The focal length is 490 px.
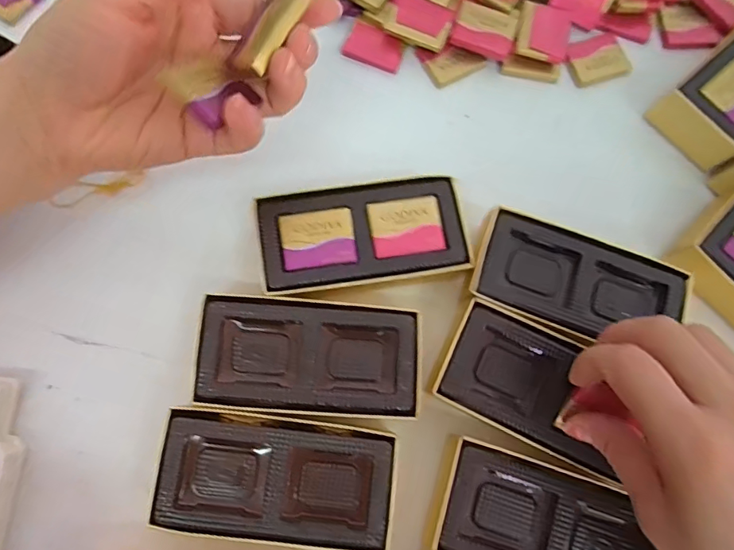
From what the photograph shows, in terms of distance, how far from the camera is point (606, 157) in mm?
322

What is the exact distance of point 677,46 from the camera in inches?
13.66

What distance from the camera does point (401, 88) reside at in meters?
0.328

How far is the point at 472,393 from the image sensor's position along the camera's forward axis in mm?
261

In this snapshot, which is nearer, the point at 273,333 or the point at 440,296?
the point at 273,333

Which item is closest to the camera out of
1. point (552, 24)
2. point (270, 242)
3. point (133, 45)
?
point (133, 45)

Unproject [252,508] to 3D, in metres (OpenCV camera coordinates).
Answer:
(-0.055, 0.112, 0.233)

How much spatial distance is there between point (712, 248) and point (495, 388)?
0.492 feet

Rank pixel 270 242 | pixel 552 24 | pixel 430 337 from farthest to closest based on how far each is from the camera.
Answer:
pixel 552 24, pixel 430 337, pixel 270 242

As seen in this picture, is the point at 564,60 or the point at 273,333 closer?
the point at 273,333

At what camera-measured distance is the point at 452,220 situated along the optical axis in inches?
10.80

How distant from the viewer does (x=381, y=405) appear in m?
0.250

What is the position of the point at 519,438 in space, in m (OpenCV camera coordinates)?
(0.079, 0.085, 0.255)

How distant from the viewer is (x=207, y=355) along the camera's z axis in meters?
0.245

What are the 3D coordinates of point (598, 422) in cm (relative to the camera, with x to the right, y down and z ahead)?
(11.1, 7.1, 23.7)

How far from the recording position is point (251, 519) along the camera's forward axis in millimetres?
232

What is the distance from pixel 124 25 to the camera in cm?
19.0

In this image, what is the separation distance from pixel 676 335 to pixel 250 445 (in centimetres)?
20.1

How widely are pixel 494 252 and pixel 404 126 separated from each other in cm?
11.0

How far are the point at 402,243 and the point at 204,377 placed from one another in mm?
125

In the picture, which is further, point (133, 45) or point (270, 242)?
point (270, 242)

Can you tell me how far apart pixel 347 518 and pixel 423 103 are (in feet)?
0.831

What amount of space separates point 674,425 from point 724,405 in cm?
2.3
